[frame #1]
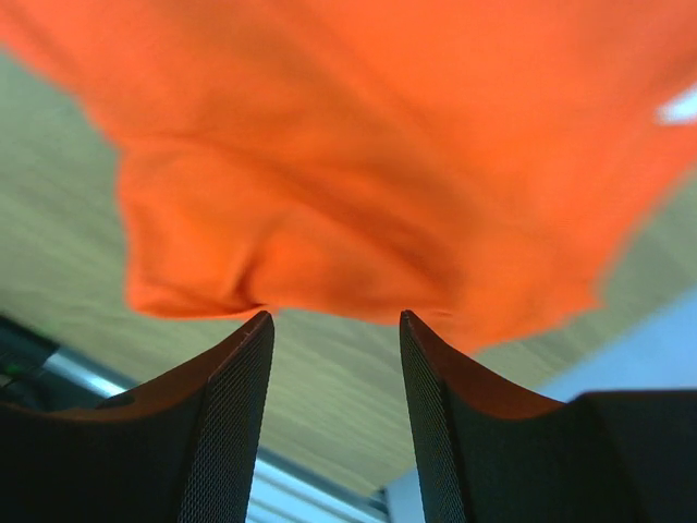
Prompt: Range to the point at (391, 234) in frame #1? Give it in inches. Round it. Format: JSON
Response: {"value_in": 9}

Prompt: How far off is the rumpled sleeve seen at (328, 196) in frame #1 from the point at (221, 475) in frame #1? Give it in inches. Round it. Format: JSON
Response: {"value_in": 6}

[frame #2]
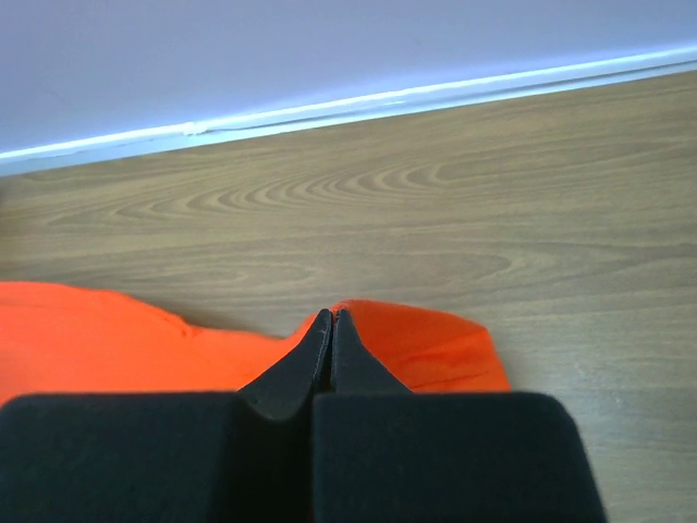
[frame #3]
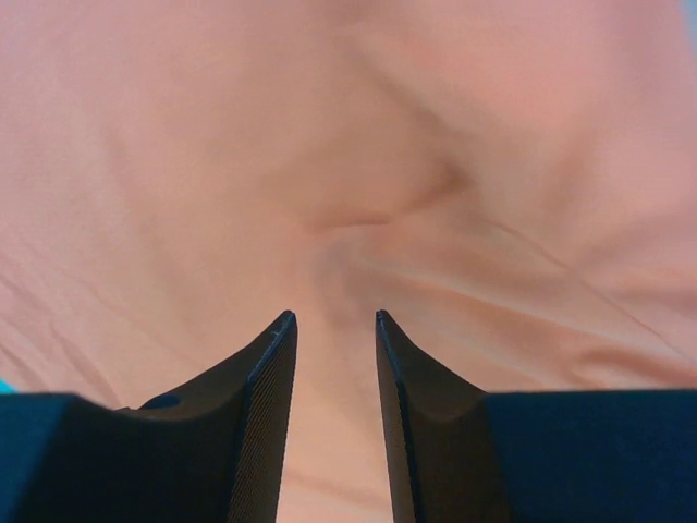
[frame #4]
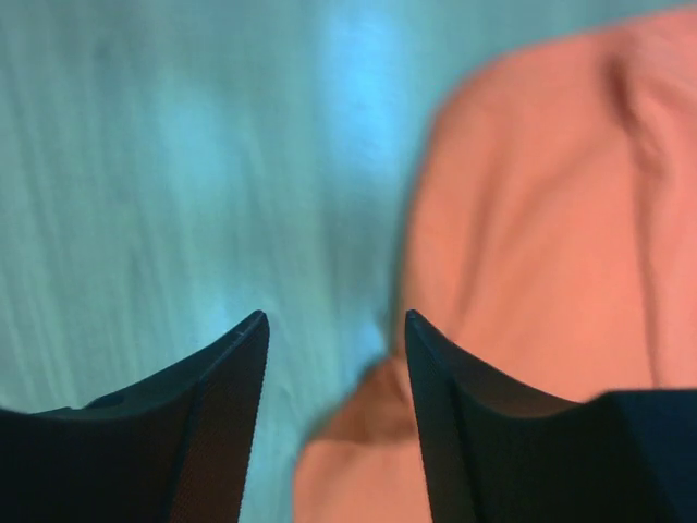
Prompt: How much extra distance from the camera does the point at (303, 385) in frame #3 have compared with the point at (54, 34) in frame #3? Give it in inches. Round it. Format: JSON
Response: {"value_in": 2}

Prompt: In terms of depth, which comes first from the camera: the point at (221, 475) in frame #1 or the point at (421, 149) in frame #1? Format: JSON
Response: {"value": "point at (221, 475) in frame #1"}

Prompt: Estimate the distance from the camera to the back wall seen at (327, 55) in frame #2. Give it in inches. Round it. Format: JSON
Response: {"value_in": 14}

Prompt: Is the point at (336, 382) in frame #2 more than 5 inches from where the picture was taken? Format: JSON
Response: {"value": false}

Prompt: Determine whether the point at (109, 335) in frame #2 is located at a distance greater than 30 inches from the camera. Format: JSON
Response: {"value": false}

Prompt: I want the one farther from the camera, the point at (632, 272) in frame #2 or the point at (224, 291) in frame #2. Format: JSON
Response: {"value": "point at (224, 291) in frame #2"}

